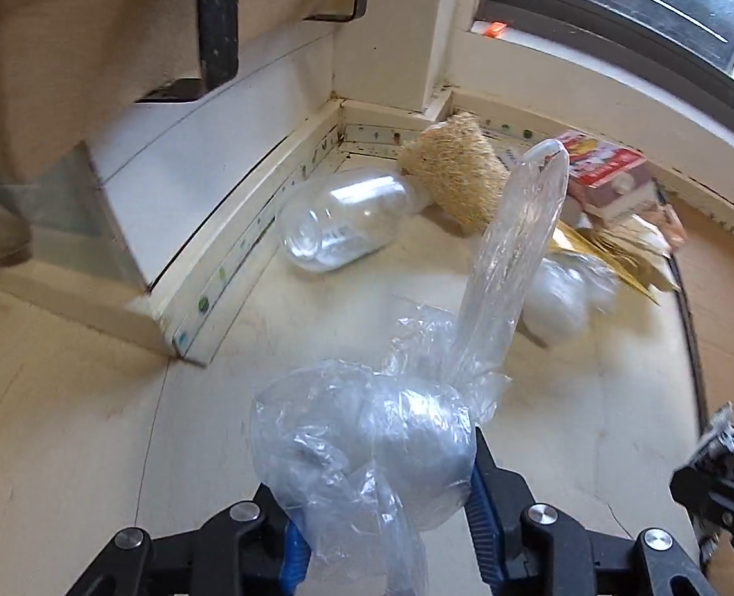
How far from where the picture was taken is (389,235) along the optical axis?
262 mm

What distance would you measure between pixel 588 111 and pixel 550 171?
35.5 cm

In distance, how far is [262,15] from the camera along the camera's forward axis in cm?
14.5

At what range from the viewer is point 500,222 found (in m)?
0.105

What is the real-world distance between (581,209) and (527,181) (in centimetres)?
17.3

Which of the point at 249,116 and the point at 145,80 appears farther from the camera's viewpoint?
the point at 249,116

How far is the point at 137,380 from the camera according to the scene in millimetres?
191

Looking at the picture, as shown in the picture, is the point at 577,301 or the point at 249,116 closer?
the point at 577,301

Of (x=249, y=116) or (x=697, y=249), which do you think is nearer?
(x=249, y=116)

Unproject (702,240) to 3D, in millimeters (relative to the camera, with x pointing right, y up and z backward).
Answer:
(355, 73, -309)

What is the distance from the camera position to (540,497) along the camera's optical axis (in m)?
0.162

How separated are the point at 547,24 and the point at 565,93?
0.424 ft

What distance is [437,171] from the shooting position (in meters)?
0.247

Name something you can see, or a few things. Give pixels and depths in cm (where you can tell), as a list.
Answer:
- clear bottle (345, 219)
- crumpled clear plastic bag (370, 451)
- countertop (68, 418): 17.2 cm

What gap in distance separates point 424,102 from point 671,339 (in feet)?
0.916

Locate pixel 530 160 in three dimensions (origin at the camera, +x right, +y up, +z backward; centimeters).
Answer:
(4.6, 4.0, -10.2)

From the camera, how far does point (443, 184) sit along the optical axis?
0.818 ft

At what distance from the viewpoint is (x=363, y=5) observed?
0.645ft
